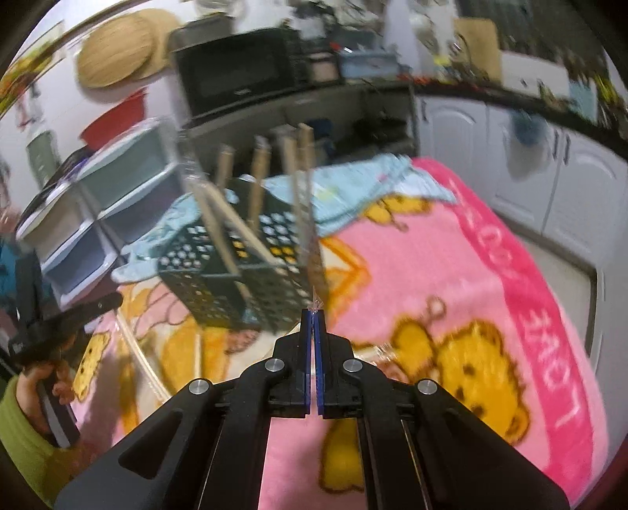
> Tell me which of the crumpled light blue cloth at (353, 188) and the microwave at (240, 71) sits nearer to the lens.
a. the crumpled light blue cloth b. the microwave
a.
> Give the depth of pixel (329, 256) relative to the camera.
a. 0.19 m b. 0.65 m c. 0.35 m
c.
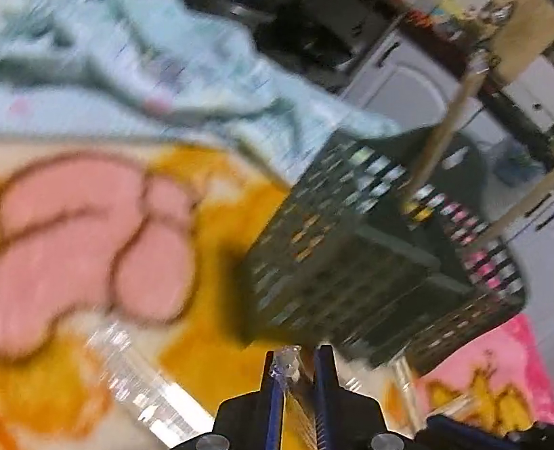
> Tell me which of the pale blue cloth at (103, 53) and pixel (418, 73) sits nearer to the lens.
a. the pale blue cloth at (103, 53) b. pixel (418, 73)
a.
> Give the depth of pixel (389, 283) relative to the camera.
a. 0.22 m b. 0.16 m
a.
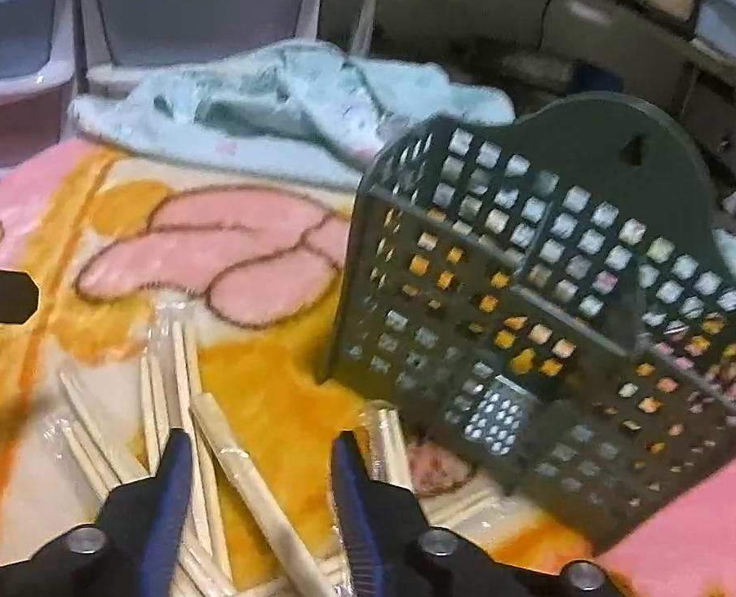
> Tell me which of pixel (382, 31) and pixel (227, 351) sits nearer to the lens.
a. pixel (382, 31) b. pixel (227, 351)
b.
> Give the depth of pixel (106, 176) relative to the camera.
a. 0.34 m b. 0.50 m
a.
